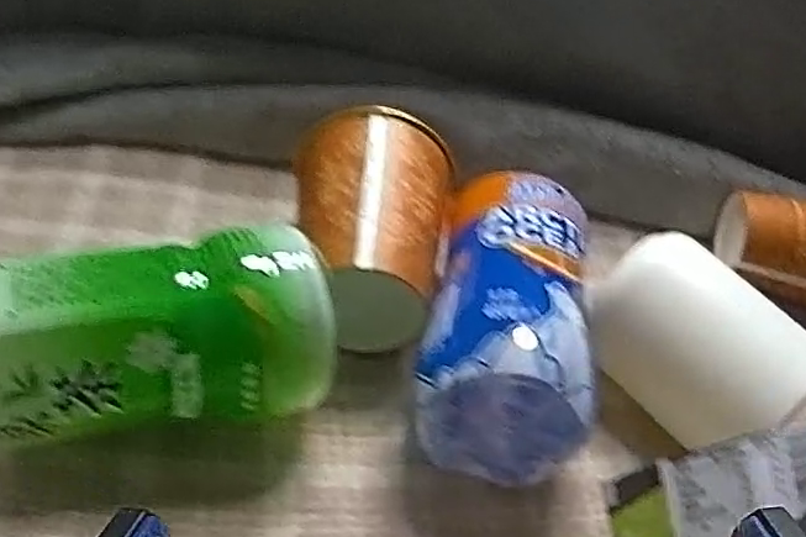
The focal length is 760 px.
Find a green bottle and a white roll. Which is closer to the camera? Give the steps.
Green bottle: pixel (216, 328), depth ≈ 22.0 cm
White roll: pixel (683, 335), depth ≈ 28.9 cm
Comparison: 22.0 < 28.9
Closer: green bottle
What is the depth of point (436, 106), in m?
0.385
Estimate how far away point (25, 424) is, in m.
0.195
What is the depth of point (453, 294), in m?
0.271
